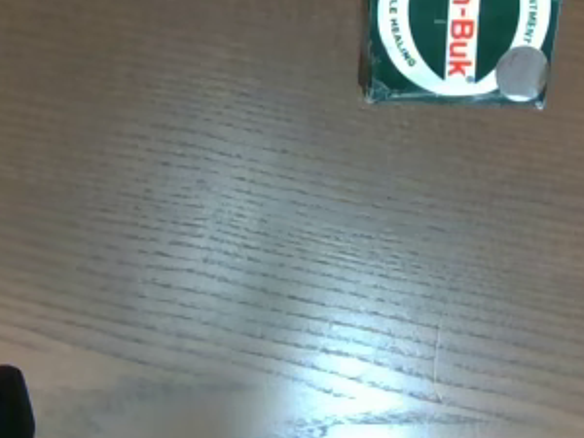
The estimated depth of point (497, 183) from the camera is 237 millimeters.
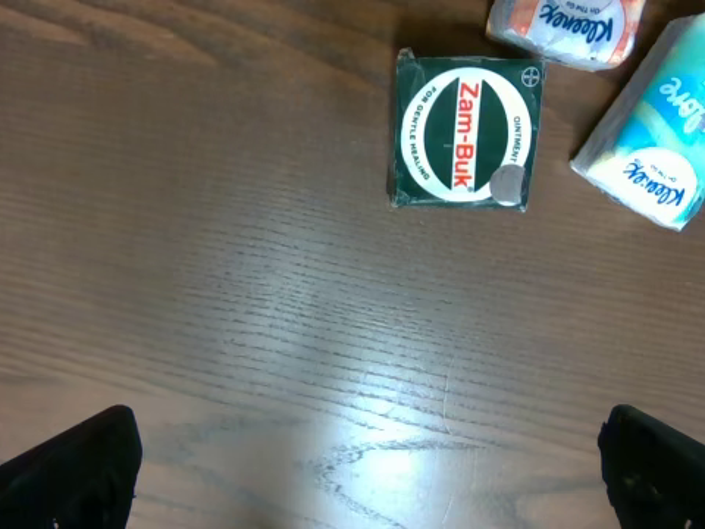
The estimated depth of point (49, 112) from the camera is 232 millimeters.
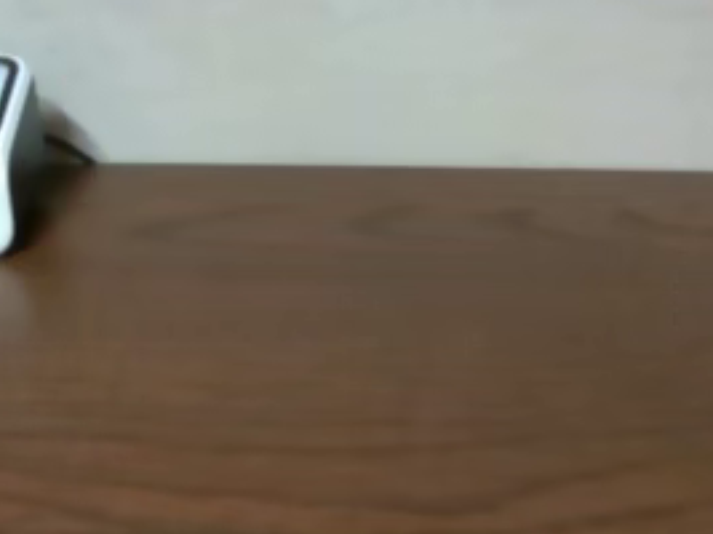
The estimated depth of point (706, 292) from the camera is 471 millimeters.
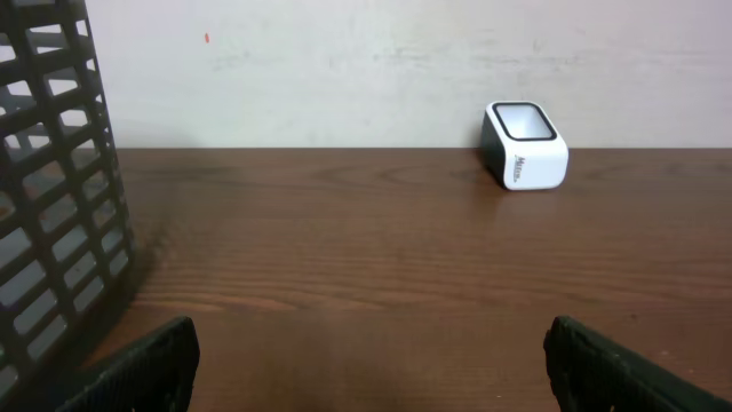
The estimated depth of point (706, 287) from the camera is 348 millimeters.
